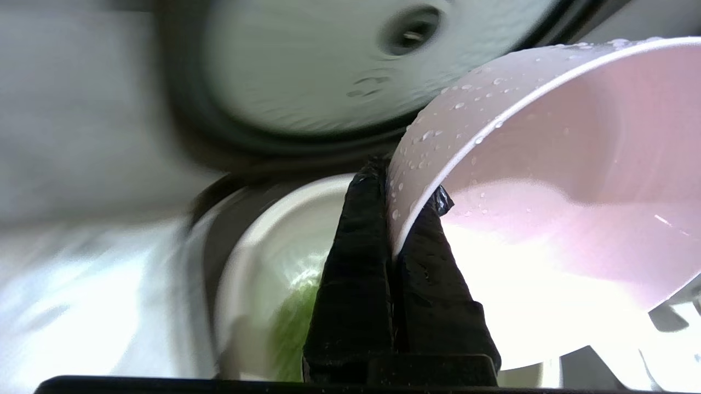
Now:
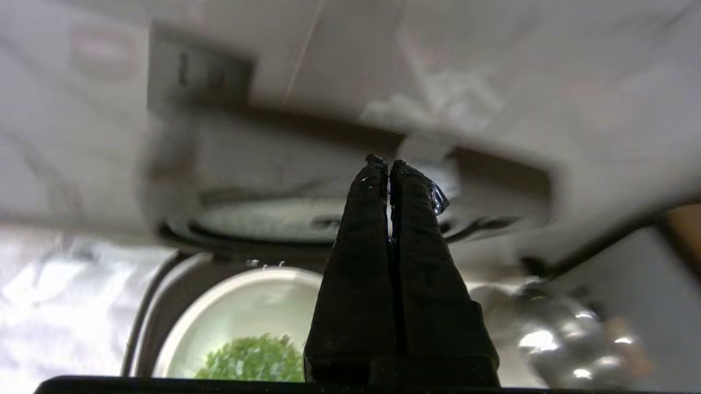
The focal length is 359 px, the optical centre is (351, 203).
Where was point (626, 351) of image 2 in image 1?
out of view
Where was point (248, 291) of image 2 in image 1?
[308, 218]
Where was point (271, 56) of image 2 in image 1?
out of view
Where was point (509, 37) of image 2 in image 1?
out of view
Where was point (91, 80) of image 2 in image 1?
out of view
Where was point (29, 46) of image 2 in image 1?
out of view
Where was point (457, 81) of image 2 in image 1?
out of view
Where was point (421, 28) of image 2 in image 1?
out of view
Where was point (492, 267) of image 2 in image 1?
hidden
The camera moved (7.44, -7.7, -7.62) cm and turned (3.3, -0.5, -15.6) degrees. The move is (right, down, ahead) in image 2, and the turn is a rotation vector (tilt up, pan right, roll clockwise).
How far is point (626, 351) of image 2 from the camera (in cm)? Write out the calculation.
Match in image 1: out of view, so can't triangulate
Estimated depth ≈ 66.9 cm
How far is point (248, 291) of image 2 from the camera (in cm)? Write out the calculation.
Match in image 1: (308, 218)
Lens distortion: small
Without the rotation = (308, 218) rotated by (-3.3, 0.5, 15.6) degrees = (306, 227)
Disparity in y = 227 − 291 = -64 px
Pixels from centre = 227 − 203 = 24 px
Depth = (focal length × move down − pixels from centre × move ahead) / disparity = (359 × (-7.7) − 24 × (-7.62)) / (-64) = (-2764.3 − (-182.88)) / (-64) = -2581.42 / (-64) = 40.3 cm
